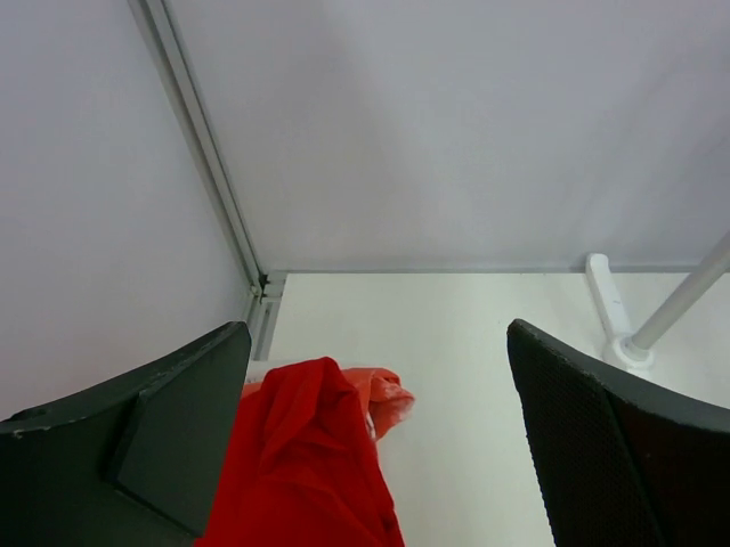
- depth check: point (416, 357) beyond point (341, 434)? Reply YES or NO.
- YES
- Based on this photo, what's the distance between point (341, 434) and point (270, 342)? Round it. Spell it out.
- Thirty centimetres
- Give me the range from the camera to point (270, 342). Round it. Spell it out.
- Sixty-eight centimetres
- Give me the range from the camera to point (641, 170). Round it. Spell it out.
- Sixty-one centimetres
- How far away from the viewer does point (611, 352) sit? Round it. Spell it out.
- Sixty centimetres
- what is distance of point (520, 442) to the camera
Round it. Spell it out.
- Fifty-five centimetres
